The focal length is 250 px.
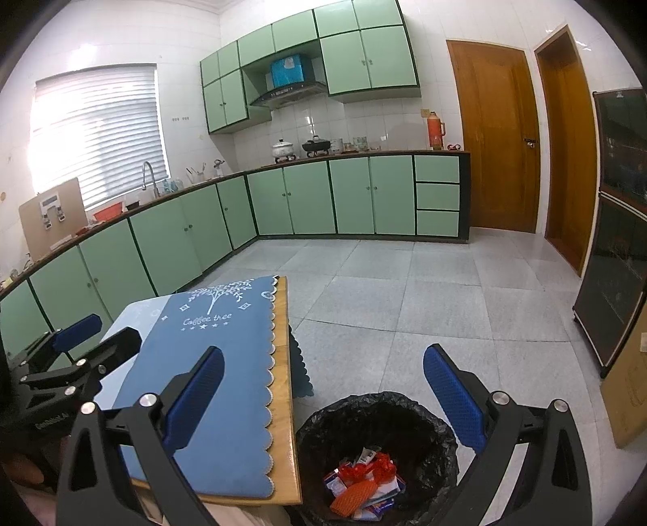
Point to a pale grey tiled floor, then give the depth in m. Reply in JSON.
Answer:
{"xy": [441, 308], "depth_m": 1.226}

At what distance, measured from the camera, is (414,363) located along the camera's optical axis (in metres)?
0.94

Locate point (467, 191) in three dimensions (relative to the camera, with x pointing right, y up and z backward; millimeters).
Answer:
(1142, 669, -1662)

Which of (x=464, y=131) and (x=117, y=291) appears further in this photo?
(x=464, y=131)

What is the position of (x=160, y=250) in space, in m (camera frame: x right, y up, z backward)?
(-1.227, 0.195, -1.579)

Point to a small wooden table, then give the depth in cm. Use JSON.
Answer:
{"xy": [283, 409], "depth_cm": 31.7}

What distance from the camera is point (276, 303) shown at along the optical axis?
0.57 meters

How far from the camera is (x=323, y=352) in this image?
1.09 meters

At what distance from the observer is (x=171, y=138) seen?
76.92 inches

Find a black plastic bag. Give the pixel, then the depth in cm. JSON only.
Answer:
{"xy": [437, 433], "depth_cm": 39.7}

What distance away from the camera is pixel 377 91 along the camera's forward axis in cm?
168.6

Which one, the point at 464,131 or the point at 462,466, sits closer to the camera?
the point at 462,466

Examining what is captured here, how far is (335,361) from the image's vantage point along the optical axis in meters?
1.03

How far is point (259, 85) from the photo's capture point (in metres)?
2.17

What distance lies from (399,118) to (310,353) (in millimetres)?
2274

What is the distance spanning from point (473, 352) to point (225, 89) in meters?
3.18

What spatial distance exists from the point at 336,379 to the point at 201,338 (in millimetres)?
633

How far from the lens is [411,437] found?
1.511 feet

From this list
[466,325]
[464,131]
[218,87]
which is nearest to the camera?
[466,325]

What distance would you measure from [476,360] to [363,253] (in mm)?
1273

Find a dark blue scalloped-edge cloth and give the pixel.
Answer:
(227, 356)
